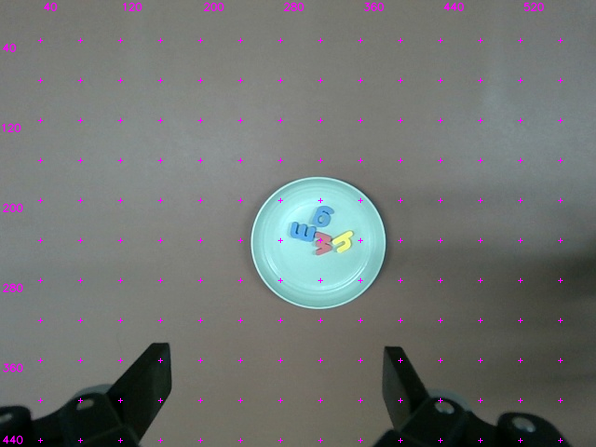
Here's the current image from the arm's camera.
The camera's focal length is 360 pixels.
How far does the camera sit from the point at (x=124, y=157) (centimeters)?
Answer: About 55.9 centimeters.
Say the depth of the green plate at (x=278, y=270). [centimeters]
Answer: About 56.5 centimeters.
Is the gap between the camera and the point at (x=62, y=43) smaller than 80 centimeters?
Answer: Yes.
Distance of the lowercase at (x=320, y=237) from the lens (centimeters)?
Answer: About 55.3 centimeters.
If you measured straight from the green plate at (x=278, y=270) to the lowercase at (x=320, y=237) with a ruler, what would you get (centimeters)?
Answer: About 8.4 centimeters.
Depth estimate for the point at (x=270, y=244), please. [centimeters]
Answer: About 55.9 centimeters.
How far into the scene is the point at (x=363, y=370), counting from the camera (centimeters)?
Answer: About 58.9 centimeters.
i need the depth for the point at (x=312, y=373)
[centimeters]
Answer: About 59.5 centimeters.
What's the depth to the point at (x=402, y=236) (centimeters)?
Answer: About 55.4 centimeters.
